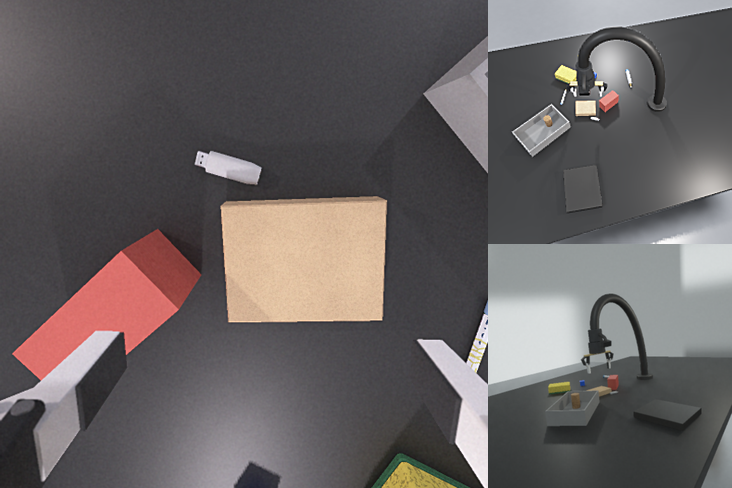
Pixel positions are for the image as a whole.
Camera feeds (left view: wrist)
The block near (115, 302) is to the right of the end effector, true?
no
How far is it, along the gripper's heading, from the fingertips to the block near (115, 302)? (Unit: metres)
about 0.052 m
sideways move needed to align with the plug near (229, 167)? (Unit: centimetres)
2.2 cm left
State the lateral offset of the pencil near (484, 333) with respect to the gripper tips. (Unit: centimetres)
13.1 cm right
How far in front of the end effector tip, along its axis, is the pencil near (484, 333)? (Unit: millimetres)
about 91 mm
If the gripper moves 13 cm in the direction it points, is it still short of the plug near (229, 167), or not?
no
